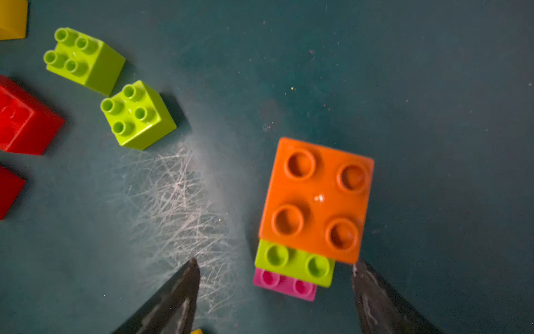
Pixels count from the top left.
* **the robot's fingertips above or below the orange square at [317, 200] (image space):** Below.
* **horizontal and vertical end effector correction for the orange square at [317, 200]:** 0.6 inches to the right, 2.0 inches up.
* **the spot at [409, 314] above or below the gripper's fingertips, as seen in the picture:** Below.
